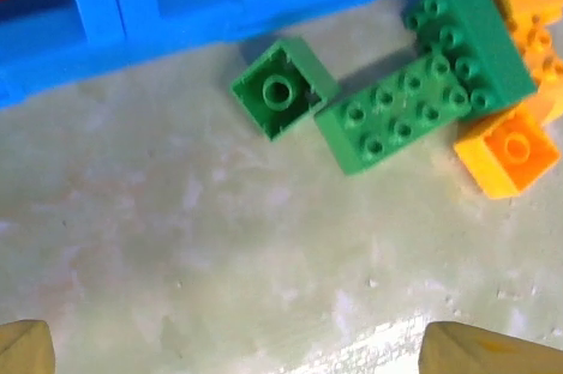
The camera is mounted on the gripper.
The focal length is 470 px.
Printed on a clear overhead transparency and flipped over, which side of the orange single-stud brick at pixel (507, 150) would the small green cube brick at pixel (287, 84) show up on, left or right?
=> Right
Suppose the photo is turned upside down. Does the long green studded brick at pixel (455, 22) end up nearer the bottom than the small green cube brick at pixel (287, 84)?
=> Yes
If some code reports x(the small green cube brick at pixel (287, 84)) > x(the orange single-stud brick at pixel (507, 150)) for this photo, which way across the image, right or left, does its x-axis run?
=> Left
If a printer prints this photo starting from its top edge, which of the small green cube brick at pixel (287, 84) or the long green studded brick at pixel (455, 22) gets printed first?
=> The long green studded brick
